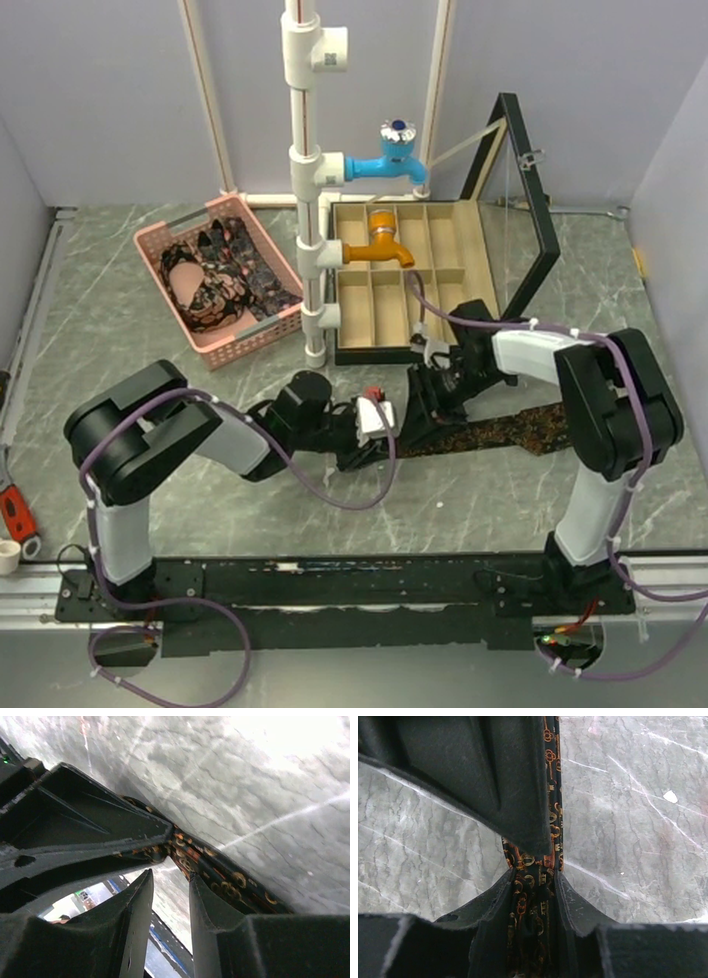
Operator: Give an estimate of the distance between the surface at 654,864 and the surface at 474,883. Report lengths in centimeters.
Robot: Close to 12.0 cm.
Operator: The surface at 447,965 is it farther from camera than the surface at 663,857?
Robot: no
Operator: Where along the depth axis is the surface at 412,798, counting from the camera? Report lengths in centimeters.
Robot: About 18.3 cm.
